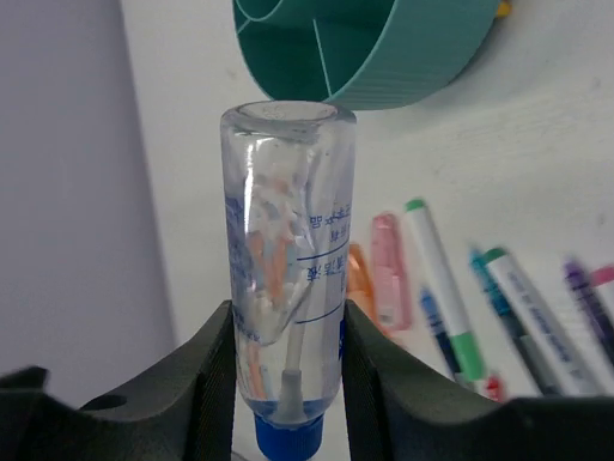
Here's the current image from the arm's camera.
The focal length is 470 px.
sensor-to-spot at pixel (x=613, y=265) distance: 9.0 in.
the spot at pixel (x=613, y=265) distance from the spot at pixel (x=101, y=283): 27.1 in.
camera-to-spot at pixel (x=188, y=110) distance: 23.8 in.
nearest to cam (the spot at pixel (x=101, y=283)|the spot at pixel (x=260, y=327)): The spot at pixel (x=260, y=327).
range the spot at pixel (x=47, y=253) to the spot at pixel (x=260, y=327): 26.8 in.
the spot at pixel (x=573, y=200) observed depth: 9.5 in.
